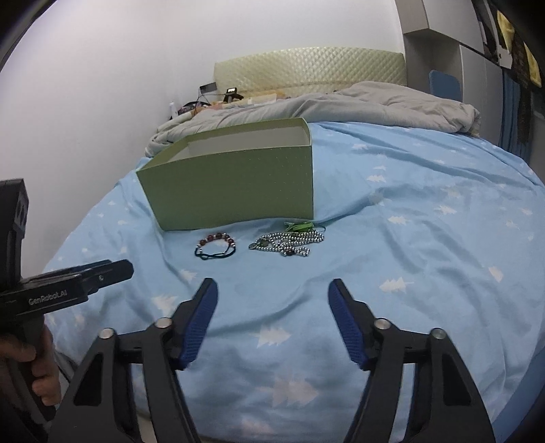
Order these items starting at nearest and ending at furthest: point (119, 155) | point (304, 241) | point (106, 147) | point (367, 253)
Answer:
point (367, 253), point (304, 241), point (106, 147), point (119, 155)

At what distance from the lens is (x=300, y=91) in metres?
1.50

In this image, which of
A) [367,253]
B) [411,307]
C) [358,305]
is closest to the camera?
[358,305]

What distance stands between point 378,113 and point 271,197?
67.1 centimetres

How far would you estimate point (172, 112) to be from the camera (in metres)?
1.45

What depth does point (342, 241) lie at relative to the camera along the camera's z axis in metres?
0.23

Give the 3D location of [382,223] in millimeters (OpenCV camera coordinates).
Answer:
(142, -5, 241)

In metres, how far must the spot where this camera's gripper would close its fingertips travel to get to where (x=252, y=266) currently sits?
0.10

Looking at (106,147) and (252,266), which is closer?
(252,266)

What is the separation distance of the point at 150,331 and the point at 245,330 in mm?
107

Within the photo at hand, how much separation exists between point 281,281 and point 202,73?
2091 millimetres

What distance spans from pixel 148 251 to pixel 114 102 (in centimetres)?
134.0

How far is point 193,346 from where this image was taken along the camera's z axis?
7.2 cm

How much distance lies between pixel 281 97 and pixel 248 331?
1.58 m

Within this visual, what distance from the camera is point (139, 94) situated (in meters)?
1.10

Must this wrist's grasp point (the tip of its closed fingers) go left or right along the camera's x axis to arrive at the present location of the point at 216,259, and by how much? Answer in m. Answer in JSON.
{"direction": "left", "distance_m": 0.066}

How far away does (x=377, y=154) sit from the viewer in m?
0.41

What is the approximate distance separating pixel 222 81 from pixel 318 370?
6.640 feet

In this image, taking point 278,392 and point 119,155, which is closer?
point 278,392

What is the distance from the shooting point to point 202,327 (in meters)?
0.09

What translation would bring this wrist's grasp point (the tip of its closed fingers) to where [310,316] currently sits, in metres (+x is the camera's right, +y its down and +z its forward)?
(0.031, 0.037, 0.031)

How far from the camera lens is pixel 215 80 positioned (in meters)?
1.52

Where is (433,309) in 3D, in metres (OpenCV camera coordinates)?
(0.145, 0.074, 0.134)

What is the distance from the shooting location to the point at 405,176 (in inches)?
12.91

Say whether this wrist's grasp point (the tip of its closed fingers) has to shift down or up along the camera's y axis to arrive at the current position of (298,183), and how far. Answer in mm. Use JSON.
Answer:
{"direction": "up", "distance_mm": 87}

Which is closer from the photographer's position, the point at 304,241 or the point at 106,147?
the point at 304,241

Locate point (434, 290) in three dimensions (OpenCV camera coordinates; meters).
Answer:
(0.156, 0.061, 0.148)
